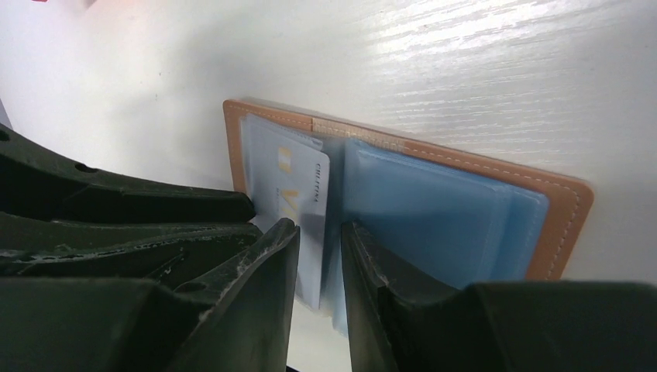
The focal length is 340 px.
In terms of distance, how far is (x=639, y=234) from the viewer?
92mm

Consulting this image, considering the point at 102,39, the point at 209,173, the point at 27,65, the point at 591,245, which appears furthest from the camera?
the point at 27,65

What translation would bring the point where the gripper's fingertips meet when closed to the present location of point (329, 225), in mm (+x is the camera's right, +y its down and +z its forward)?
(4, 0, 3)

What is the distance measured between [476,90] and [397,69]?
0.093ft

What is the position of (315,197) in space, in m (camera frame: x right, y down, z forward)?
(-0.004, 0.006, 0.149)

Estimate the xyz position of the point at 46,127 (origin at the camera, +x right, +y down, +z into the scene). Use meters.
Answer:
(-0.348, -0.071, 0.411)

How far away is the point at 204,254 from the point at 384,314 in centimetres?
11.6

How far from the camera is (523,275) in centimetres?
10.9

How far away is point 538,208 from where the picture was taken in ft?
0.336

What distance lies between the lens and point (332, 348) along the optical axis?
19.3 centimetres

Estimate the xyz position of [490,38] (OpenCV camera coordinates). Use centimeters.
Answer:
(4.9, -4.4, 9.9)

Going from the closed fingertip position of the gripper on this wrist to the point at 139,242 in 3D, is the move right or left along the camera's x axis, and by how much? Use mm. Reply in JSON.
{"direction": "left", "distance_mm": 73}

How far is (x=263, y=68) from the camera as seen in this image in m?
0.159

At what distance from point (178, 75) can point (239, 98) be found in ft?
0.187

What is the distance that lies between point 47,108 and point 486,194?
0.472 m

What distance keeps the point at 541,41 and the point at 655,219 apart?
0.186ft

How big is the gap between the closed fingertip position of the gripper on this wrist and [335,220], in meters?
0.007

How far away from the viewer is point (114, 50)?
24.3 centimetres

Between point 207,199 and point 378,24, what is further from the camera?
point 207,199

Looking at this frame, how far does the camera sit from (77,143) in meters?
0.357

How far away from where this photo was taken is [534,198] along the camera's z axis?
0.102 m

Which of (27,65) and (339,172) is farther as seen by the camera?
(27,65)

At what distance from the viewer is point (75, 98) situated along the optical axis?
1.051 feet

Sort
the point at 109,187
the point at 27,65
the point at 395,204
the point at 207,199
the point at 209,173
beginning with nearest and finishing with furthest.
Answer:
the point at 395,204 → the point at 109,187 → the point at 207,199 → the point at 209,173 → the point at 27,65

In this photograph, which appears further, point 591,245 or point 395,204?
point 395,204

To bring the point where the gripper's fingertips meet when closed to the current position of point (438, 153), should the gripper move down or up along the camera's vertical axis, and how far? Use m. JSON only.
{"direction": "up", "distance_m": 0.029}

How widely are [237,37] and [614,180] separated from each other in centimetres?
15.9
